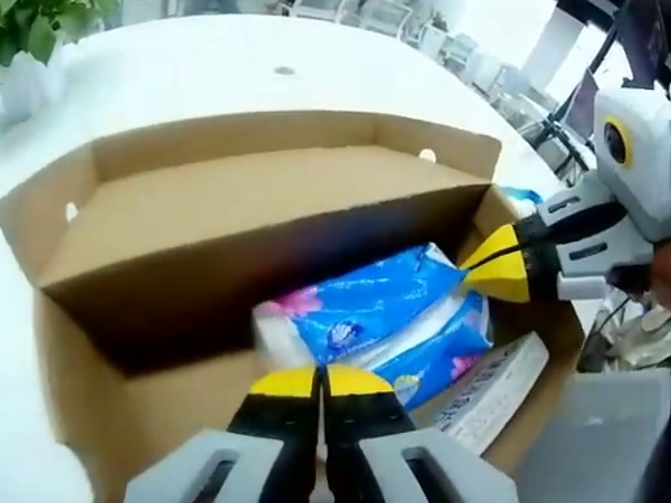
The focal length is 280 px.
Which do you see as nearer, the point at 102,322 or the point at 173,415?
the point at 102,322

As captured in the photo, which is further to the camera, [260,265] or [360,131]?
[360,131]

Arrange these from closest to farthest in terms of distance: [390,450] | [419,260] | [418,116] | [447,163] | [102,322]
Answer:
[390,450], [102,322], [419,260], [447,163], [418,116]

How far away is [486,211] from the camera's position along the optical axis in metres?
0.200

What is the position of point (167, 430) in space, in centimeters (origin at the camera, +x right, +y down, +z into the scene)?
(-9.8, 10.8, 11.4)

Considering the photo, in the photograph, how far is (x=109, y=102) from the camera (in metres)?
0.245

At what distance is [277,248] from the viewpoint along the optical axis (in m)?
0.126

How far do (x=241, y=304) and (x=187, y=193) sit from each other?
0.072m

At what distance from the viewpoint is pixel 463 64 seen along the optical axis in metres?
3.405

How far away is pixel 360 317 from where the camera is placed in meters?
0.139

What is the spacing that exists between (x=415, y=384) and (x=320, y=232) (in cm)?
9.6

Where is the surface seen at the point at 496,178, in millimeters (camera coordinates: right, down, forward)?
(274, -121, 397)

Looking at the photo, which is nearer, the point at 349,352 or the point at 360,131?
the point at 349,352

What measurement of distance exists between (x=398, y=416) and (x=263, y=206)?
10.5 cm

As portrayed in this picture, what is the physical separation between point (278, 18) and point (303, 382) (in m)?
1.003

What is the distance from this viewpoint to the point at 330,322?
13.3 centimetres

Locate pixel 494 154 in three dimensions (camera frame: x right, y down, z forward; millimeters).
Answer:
(135, -80, 192)

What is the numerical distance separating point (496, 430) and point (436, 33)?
444.8 cm

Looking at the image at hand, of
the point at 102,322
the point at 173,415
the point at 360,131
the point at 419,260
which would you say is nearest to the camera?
the point at 102,322

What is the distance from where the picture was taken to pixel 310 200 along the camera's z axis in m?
0.133

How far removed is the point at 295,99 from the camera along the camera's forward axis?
34.0 centimetres

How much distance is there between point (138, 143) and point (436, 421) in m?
0.293

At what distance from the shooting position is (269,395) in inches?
3.26
